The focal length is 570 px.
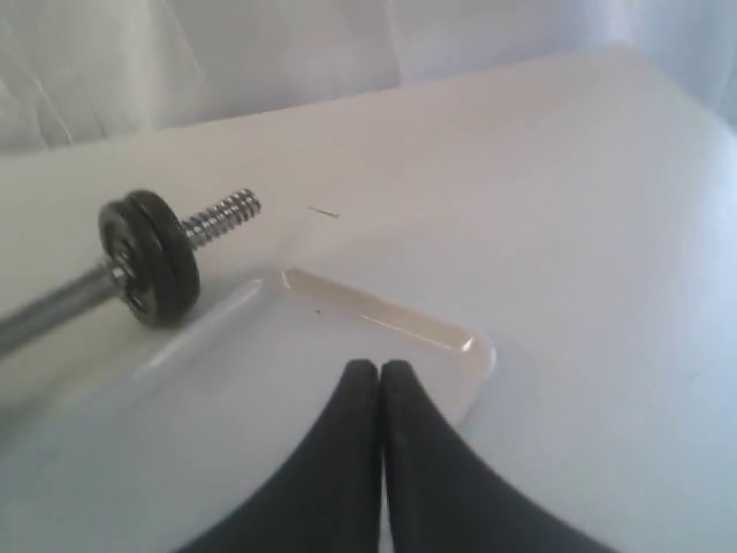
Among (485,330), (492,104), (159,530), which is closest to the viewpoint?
(159,530)

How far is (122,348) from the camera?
42.3 cm

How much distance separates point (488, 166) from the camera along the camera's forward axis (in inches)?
22.35

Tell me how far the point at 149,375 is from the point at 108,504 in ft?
0.314

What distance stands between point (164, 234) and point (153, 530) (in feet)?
0.601

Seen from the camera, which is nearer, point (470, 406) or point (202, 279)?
point (470, 406)

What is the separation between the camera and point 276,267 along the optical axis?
1.590ft

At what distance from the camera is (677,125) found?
56.5cm

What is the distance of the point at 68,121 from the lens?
84.3cm

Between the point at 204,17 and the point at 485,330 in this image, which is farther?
the point at 204,17

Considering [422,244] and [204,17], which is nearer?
[422,244]

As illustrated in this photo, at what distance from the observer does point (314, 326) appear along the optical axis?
40.8 cm

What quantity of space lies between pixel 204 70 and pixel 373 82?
236mm

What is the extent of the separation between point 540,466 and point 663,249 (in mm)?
211

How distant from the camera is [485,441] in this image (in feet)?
1.027

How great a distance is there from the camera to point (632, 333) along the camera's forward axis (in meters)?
0.361

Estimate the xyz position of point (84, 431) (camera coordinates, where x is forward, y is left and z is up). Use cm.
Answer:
(35.7, 17.6, -11.1)

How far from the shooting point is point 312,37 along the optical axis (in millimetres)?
770

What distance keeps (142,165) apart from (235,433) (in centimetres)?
49.9

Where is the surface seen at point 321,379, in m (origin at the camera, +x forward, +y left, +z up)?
(0.365, 0.029, -0.081)

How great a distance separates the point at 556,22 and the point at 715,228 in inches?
17.22

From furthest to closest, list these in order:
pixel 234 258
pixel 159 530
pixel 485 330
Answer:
pixel 234 258 > pixel 485 330 > pixel 159 530

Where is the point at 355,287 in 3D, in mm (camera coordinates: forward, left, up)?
(441, 9, -26)
